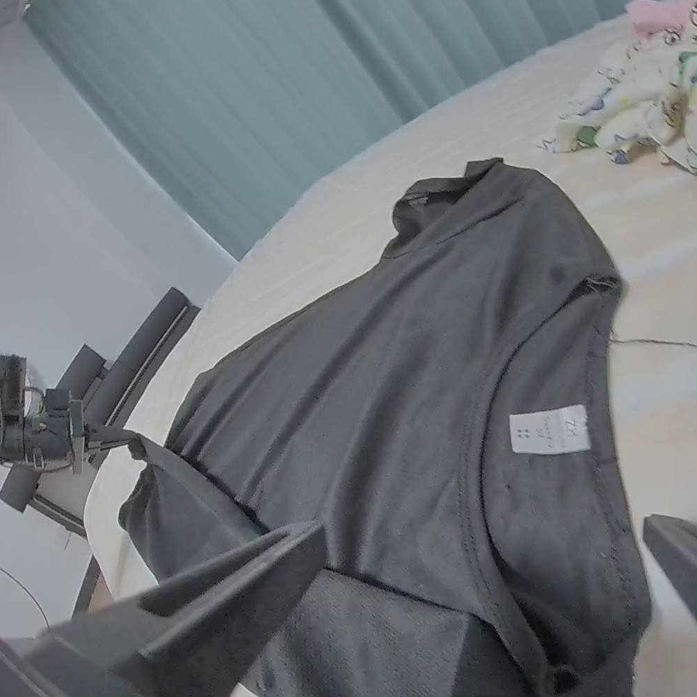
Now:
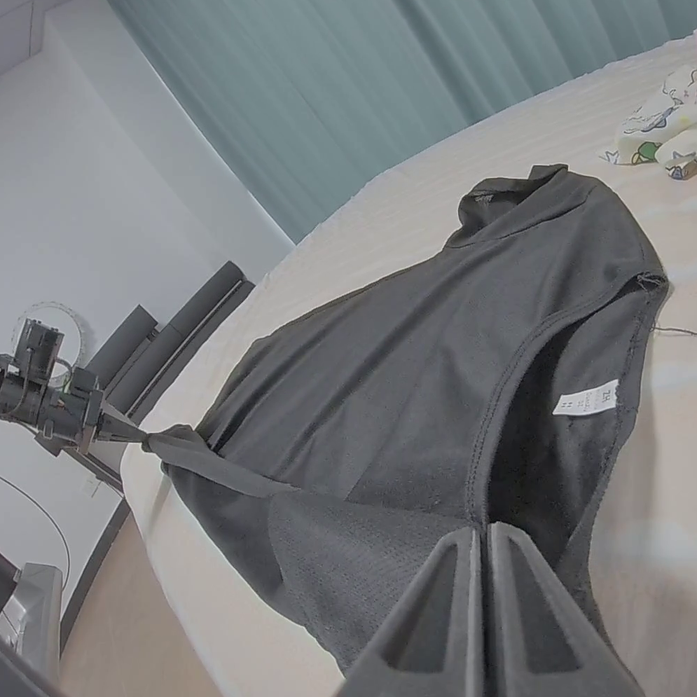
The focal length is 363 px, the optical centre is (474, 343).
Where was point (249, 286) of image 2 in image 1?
[193, 311]
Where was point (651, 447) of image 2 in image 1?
[624, 480]
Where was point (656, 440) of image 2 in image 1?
[626, 471]
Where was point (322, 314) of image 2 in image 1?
[262, 341]
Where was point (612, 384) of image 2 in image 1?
[577, 411]
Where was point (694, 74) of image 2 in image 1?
[630, 51]
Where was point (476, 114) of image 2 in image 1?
[410, 113]
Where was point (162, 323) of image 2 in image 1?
[111, 360]
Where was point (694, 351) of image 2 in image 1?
[660, 361]
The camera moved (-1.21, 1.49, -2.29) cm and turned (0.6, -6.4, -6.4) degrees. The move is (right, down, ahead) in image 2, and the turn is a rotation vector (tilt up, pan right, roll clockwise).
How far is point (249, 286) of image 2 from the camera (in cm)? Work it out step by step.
Same point in image 1: (193, 311)
Lens distortion: too large to triangulate
Depth ≈ 219.0 cm
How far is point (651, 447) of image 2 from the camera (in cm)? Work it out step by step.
Same point in image 1: (624, 480)
Lens distortion: too large to triangulate
Depth ≈ 14.1 cm
